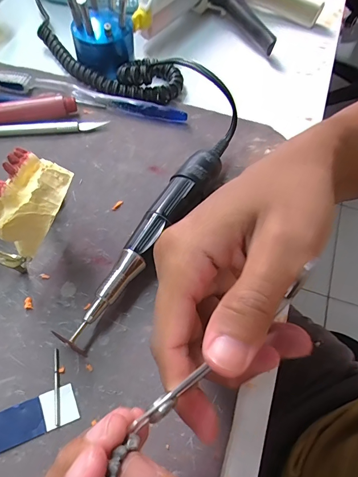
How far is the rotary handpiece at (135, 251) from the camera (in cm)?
23.4
